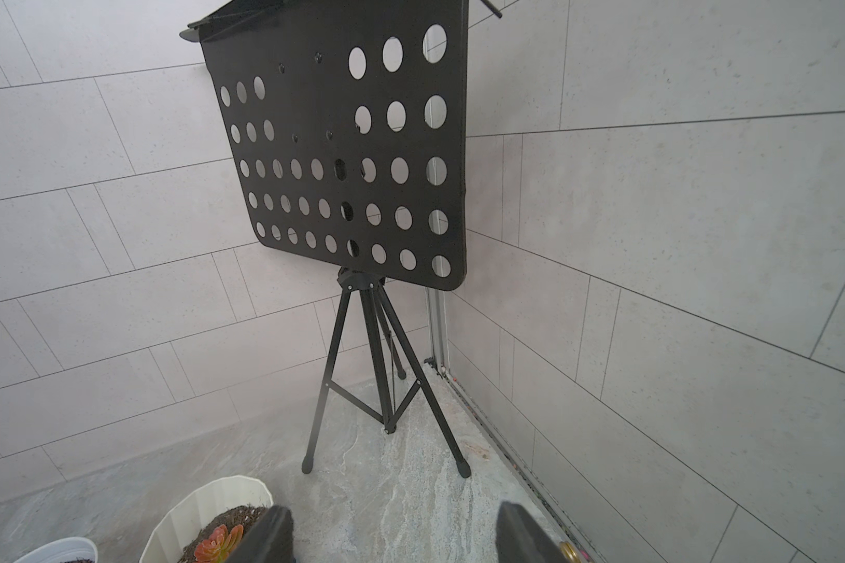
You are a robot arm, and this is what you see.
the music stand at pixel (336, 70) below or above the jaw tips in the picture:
Above
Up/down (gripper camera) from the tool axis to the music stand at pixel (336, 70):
Up
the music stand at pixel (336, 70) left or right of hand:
Left
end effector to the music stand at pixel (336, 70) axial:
34.9 cm
